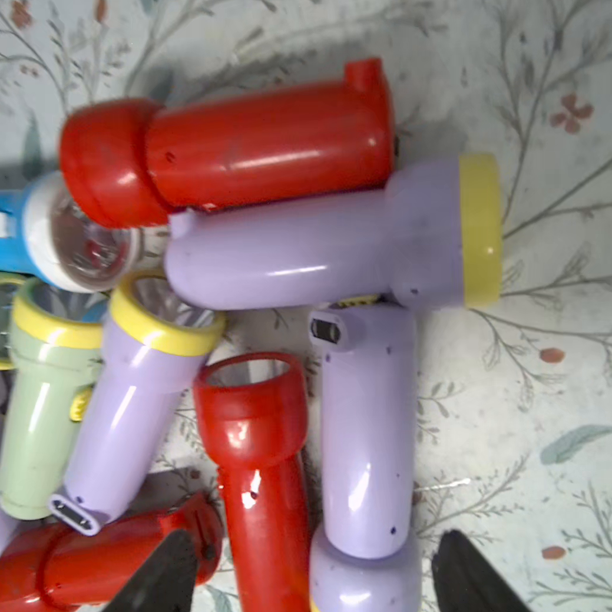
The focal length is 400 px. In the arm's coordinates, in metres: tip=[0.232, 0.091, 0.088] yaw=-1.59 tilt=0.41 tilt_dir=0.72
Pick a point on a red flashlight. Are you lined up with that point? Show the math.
Red flashlight: at (261, 500)
Spot straight below the gripper: (361, 455)
Error right in the image ≈ -0.040 m
Error up in the image ≈ -0.025 m
Image right, in the arm's axes = (cos(yaw), sin(yaw)) = (cos(-1.59), sin(-1.59)) = (-0.019, -1.000)
Image up, in the arm's axes = (-sin(yaw), cos(yaw)) = (1.000, -0.019)
Move = error right × image right + error up × image up = -0.040 × (-0.019, -1.000) + (-0.025) × (1.000, -0.019) = (-0.024, 0.040) m
Target = tip + move = (0.232, 0.091) + (-0.024, 0.040) = (0.208, 0.131) m
Distance to move = √((-0.024)² + 0.040²) = 0.047 m
Lined up (within 0.02 m)? 0.047 ≥ 0.02, so no
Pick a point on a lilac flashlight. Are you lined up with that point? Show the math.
Lilac flashlight: at (369, 433)
Spot straight below the gripper: (361, 455)
Error right in the image ≈ 0.003 m
Error up in the image ≈ 0.008 m
Image right, in the arm's axes = (cos(yaw), sin(yaw)) = (cos(-1.59), sin(-1.59)) = (-0.019, -1.000)
Image up, in the arm's axes = (-sin(yaw), cos(yaw)) = (1.000, -0.019)
Move = error right × image right + error up × image up = 0.003 × (-0.019, -1.000) + 0.008 × (1.000, -0.019) = (0.008, -0.003) m
Target = tip + move = (0.232, 0.091) + (0.008, -0.003) = (0.240, 0.088) m
Distance to move = √(0.008² + (-0.003)²) = 0.009 m
Lined up (within 0.02 m)? 0.009 < 0.02, so yes
